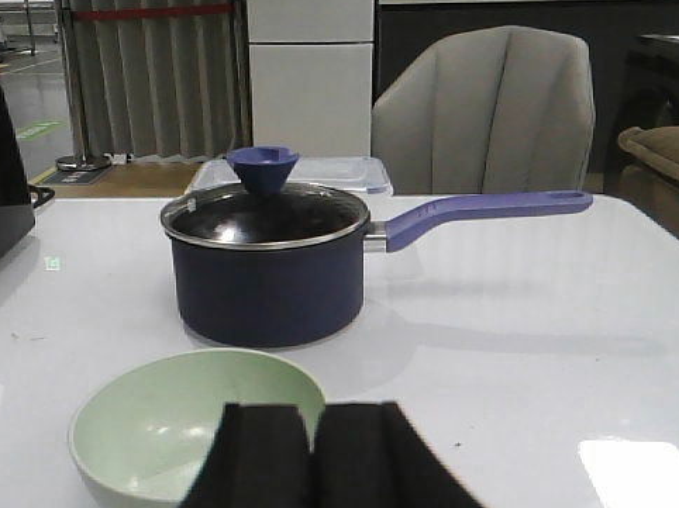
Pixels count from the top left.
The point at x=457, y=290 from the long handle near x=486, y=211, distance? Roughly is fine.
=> 0.09 m.
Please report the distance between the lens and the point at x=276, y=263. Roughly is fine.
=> 0.51 m.
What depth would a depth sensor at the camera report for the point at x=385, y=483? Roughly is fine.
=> 0.10 m.
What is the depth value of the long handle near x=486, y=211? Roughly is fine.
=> 0.60 m.
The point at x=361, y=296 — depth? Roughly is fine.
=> 0.61 m.
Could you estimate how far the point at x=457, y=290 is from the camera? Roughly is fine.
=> 0.66 m.
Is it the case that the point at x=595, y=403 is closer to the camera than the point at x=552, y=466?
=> No.
